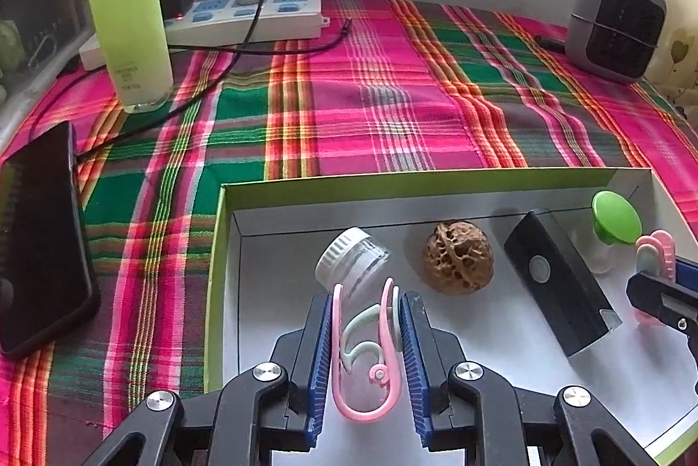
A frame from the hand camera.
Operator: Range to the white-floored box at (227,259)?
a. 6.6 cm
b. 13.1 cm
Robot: b
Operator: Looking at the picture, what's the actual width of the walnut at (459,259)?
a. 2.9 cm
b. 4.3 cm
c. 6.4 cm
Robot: a
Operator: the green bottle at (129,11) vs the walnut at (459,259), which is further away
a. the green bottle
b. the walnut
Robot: a
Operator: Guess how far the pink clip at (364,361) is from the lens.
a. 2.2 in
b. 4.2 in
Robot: b
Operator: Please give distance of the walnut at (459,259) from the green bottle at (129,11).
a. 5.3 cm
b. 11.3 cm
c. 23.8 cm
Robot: c
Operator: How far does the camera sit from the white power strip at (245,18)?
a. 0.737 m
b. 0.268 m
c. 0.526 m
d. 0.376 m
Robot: b
